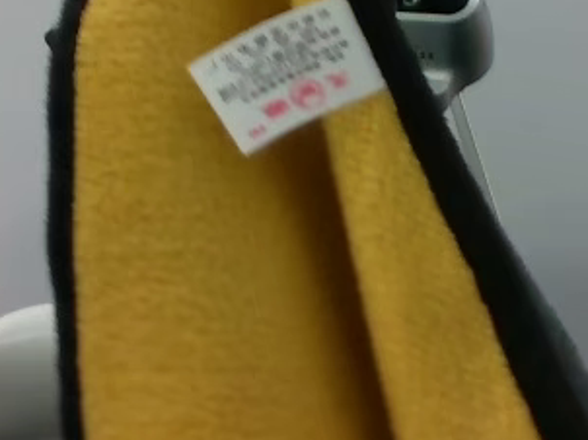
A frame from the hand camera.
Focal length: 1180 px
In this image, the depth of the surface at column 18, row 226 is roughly 76.1 cm.
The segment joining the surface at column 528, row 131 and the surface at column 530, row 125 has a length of 0.4 cm.
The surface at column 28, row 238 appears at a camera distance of 76.0 cm.
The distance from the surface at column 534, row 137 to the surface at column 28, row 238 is 32.3 cm.
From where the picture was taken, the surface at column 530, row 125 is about 71.7 cm away.
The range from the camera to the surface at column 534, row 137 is 71.8 cm.
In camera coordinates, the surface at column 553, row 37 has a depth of 71.4 cm.
